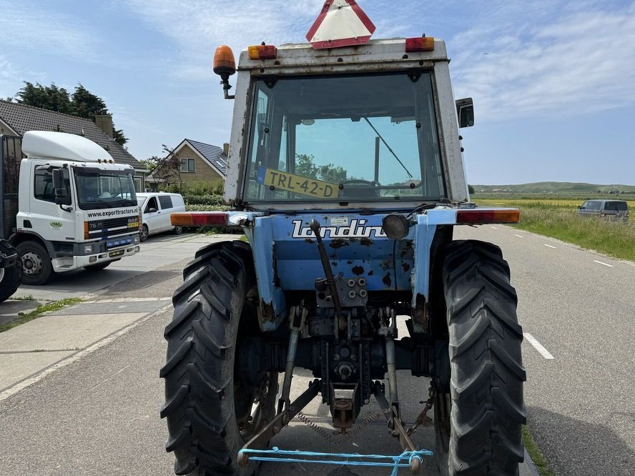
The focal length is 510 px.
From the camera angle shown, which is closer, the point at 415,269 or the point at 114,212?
the point at 415,269

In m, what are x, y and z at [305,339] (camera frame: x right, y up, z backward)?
(-0.07, -0.65, -3.30)

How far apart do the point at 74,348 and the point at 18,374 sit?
3.13 ft

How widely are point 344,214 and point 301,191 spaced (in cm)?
38

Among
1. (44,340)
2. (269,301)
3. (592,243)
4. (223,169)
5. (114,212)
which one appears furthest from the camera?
(223,169)

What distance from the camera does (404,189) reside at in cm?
321

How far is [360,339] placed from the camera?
9.98ft

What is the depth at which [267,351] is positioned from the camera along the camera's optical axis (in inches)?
129

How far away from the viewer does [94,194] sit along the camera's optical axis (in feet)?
36.5

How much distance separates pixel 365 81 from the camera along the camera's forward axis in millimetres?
3239

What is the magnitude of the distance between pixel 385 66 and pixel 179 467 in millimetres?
2581

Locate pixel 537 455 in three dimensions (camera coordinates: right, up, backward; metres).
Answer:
(1.50, -1.49, -3.43)

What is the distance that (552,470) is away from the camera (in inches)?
128

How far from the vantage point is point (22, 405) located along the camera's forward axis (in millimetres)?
4651

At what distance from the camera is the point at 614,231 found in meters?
19.0

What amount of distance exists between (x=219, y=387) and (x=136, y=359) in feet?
12.2

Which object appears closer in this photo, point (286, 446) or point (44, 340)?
point (286, 446)

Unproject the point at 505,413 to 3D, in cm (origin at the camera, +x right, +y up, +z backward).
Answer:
(89, -83, -239)

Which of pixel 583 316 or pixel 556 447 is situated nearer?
pixel 556 447

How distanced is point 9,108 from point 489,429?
35.3m

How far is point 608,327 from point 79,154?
33.9ft

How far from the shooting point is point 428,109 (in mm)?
3231

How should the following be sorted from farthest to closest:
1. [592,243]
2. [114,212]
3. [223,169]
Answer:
[223,169] > [592,243] > [114,212]
